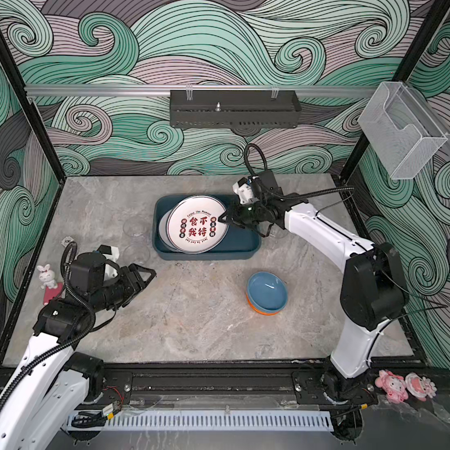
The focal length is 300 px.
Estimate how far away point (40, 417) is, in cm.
52.9
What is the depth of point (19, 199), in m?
0.994
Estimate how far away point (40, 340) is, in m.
0.498
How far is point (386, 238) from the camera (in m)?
1.039
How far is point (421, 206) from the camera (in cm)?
88.2
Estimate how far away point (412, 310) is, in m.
0.910
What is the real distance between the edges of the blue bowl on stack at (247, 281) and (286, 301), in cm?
12.0
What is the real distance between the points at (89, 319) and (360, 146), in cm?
112.5
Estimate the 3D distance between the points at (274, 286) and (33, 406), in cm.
62.5
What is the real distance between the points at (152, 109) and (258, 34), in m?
0.417
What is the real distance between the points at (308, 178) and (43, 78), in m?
1.061
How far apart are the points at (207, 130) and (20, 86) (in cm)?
63.9
